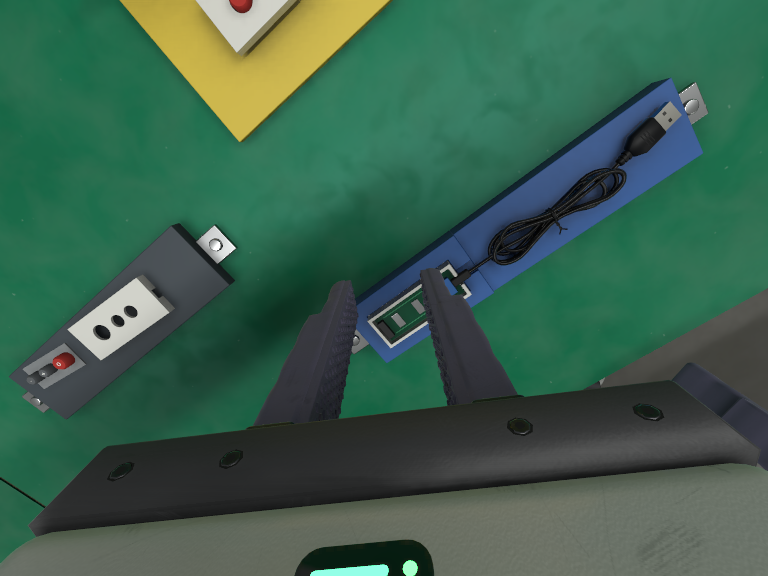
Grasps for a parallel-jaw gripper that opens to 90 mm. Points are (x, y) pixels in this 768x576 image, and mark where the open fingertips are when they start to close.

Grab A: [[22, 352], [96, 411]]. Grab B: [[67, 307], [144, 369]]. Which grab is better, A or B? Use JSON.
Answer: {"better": "B", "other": "off_balance"}

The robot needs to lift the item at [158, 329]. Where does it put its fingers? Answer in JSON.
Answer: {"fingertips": [[86, 286], [165, 355]]}

